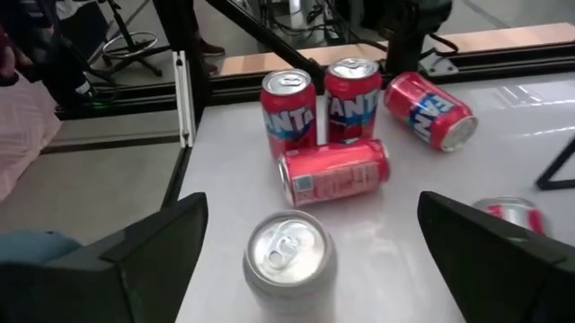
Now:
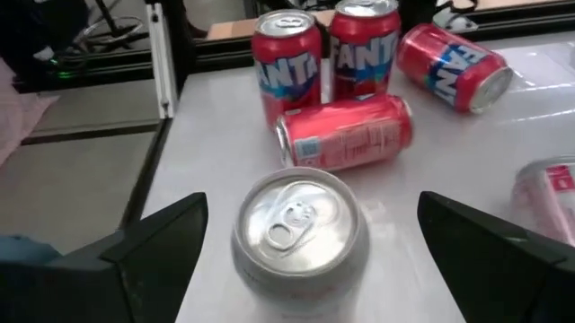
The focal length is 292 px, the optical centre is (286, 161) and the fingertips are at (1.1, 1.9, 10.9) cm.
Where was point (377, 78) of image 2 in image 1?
[363, 123]
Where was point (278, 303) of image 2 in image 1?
[274, 303]
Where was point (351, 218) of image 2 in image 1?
[323, 247]
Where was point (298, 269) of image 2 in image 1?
[288, 281]
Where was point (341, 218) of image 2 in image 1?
[317, 247]
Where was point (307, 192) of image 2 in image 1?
[295, 228]
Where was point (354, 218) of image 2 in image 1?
[325, 247]
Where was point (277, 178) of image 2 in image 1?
[275, 216]
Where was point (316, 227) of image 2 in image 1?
[300, 253]
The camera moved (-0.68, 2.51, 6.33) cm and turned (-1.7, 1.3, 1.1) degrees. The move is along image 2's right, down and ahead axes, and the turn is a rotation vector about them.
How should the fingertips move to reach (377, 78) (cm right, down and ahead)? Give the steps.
Match in image 1: (363, 123)
Lens distortion: small
With the camera's turn undone = (363, 123) rotated by (1.7, -1.3, -1.1) degrees = (355, 113)
Parallax in y = 113 - 78 = 35 px
Pixels from centre = 113 - 161 = -48 px
Depth = (focal length * move down - pixels from centre * move ahead) / parallax = (292 * 2.51 - (-48) * 6.33) / 35 = (732.92 - (-303.84)) / 35 = 1036.76 / 35 = 29.6 cm
Right of the camera ~ 9.4 cm
Down from the camera ~ -8.5 cm
Offset = (right, down, depth) - fingertips = (9.4, -8.5, 29.6) - (1.1, 1.9, 10.9) = (8.3, -10.4, 18.7) cm
Is that point where the fingertips would close? no
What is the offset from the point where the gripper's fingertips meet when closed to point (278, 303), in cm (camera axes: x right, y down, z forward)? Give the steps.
Match in image 1: (274, 303)
Lens distortion: small, but the parallax is too slight for a reliable depth
Estimated depth ~ 11.7 cm
Right of the camera = (x - centre x) * depth / focal length = (278 - 286) * 11.7 / 292 = -0.3 cm
Down from the camera = (y - centre y) * depth / focal length = (303 - 161) * 11.7 / 292 = 5.7 cm
Offset = (right, down, depth) - fingertips = (-0.3, 5.7, 11.7) - (1.1, 1.9, 10.9) = (-1.4, 3.8, 0.8) cm
Is that point where the fingertips would close? no
